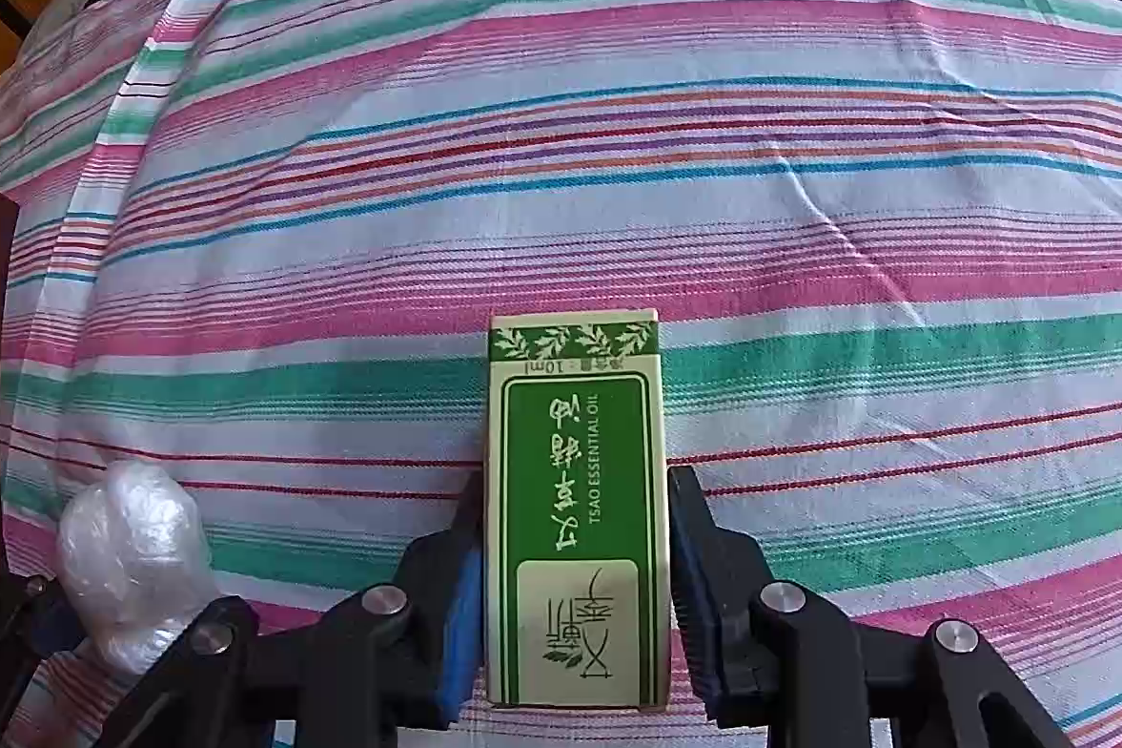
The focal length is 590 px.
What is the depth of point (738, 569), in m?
0.09
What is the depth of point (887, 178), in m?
0.14
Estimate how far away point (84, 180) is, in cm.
20.2
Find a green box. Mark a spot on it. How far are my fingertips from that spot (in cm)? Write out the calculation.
Where the fingertips would meet: at (582, 497), depth: about 12.9 cm
Green box: at (578, 565), depth: about 9.1 cm
Forward = object depth - fingertip depth = 9.1 - 12.9 = -3.8 cm
Right of the fingertips: about -0.1 cm
Down from the fingertips: about 0.1 cm
Total distance = sqrt(forward^2 + right^2 + down^2) = sqrt((-3.8)^2 + (-0.1)^2 + 0.1^2) = 3.8 cm
